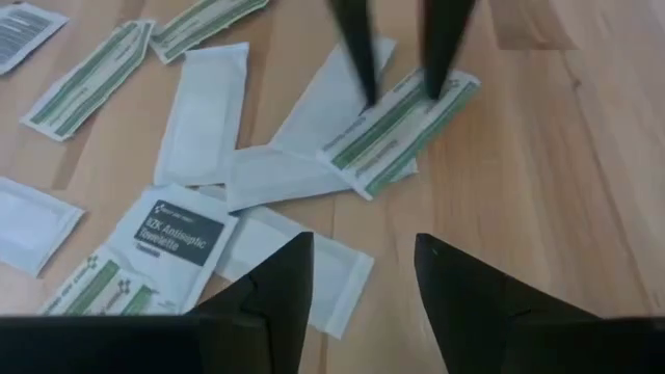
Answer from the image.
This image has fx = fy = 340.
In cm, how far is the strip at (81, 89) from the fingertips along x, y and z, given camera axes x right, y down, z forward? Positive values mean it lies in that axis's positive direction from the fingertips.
(-15.4, -7.3, 7.8)
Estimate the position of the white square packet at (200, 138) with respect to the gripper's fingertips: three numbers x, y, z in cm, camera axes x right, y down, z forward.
(-7.9, -4.2, 5.8)
